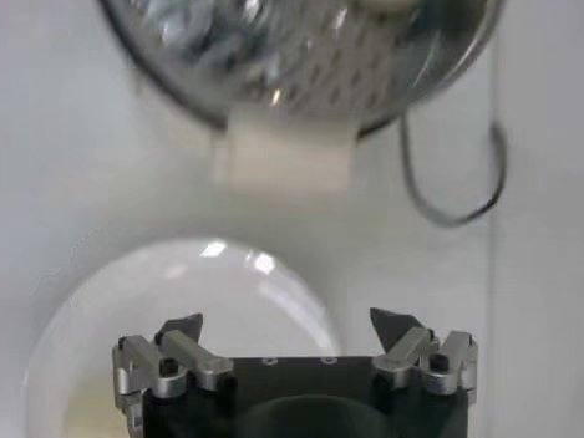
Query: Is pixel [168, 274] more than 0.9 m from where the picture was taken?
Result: No.
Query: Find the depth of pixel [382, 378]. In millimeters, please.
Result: 155 mm.
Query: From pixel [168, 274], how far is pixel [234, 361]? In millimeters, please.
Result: 266 mm.
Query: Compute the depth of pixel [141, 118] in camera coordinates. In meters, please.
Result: 0.426 m.
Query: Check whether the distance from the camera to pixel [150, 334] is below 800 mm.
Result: Yes.
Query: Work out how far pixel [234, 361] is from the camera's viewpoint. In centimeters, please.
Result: 16.1 cm.
